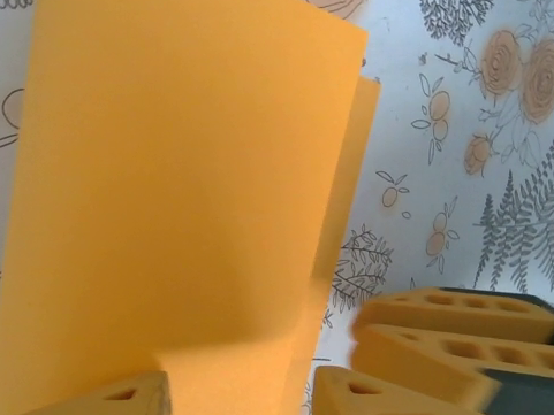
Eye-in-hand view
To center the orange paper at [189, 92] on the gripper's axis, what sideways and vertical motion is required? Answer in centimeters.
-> 1.1cm left; 5.6cm up
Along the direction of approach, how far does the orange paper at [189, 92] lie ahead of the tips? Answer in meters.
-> 0.024m
